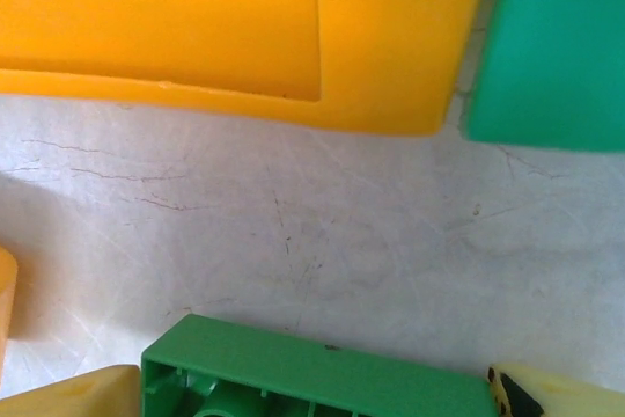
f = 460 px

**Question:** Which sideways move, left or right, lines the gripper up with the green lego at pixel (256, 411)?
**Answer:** Left.

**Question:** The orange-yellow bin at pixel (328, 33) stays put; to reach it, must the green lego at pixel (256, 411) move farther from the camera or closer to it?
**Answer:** Closer.

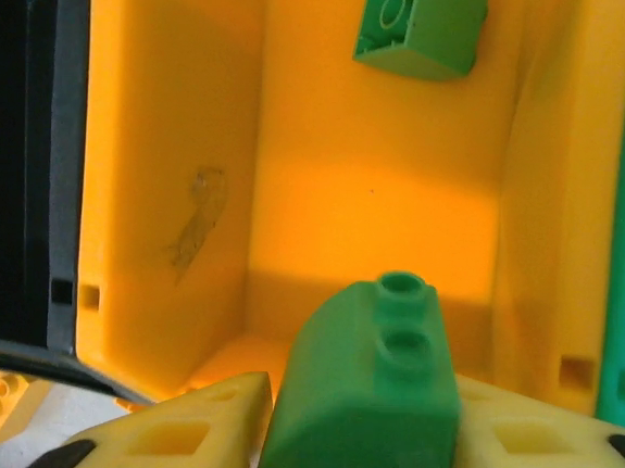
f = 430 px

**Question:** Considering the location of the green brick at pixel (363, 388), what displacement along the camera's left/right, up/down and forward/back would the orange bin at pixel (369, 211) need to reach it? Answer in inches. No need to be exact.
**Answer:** Left: 0 inches; down: 1 inch; back: 4 inches.

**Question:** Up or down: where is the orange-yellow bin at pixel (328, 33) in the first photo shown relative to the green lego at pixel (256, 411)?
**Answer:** Up.

